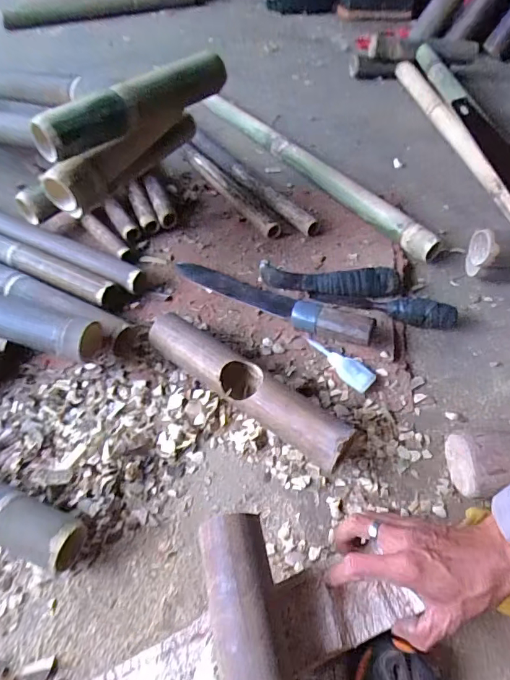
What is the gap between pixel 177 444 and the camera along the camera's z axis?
19.69 inches

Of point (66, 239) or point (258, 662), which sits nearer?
point (258, 662)

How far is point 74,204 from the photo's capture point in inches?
21.70

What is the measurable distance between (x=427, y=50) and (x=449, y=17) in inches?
3.79

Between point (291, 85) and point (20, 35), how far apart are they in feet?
2.999

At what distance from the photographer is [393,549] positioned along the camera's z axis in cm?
36.0

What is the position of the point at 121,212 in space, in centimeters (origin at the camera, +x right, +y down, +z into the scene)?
(-21.6, -20.7, 71.7)

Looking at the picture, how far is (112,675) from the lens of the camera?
13.63 inches

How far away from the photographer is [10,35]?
139.1cm

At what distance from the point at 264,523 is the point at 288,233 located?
0.461 metres

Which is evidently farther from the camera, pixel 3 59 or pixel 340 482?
pixel 3 59

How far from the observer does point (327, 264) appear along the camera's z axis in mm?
688

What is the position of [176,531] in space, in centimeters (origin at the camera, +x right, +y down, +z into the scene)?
(-8.0, 19.5, 45.0)

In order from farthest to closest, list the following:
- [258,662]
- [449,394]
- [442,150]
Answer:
[442,150]
[449,394]
[258,662]

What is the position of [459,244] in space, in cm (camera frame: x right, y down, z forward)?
(34.0, -15.8, 73.3)

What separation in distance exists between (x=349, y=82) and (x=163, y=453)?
1077 mm

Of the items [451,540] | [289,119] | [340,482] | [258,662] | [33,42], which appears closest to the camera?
[258,662]

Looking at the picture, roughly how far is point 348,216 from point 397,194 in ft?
0.364

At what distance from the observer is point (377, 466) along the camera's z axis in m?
0.496

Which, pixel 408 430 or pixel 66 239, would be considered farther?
pixel 66 239

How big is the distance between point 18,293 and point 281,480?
0.403 m

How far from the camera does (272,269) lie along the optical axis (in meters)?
0.680

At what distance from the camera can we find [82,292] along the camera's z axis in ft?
1.992
